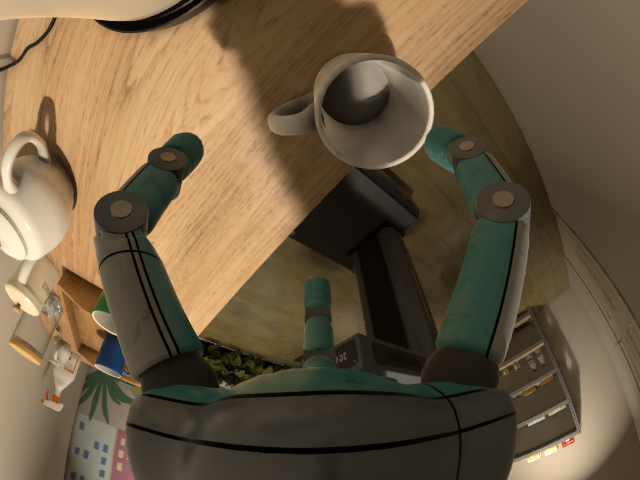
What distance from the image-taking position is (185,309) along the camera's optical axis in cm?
44.7

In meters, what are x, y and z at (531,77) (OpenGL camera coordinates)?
(0.738, 0.567, -0.597)

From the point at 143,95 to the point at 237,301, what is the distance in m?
1.80

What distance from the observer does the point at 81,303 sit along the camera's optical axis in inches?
13.95

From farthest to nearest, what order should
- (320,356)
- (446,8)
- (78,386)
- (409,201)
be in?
(78,386)
(409,201)
(446,8)
(320,356)

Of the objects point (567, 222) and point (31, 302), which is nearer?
point (31, 302)

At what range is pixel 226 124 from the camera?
24.0 cm

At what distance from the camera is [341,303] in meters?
1.92

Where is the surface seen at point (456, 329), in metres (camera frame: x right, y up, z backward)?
(0.030, -0.020, -0.051)

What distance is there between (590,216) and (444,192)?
844 mm

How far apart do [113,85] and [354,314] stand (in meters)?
2.05

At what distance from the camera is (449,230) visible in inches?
59.08

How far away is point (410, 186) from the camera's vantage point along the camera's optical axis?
1.29m

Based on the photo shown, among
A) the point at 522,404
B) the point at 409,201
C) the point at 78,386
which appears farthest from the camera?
the point at 522,404

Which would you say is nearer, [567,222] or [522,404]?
[567,222]

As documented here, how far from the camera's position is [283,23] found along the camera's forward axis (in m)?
0.18

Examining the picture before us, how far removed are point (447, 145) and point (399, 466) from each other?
0.11 m

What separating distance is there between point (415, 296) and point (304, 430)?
2.888 ft

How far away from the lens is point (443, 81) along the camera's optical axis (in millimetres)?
928

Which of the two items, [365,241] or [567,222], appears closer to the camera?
[365,241]

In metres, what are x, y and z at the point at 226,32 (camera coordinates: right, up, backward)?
(-0.084, 0.187, -0.179)

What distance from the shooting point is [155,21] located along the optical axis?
5.73 inches

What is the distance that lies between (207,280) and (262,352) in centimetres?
233.2
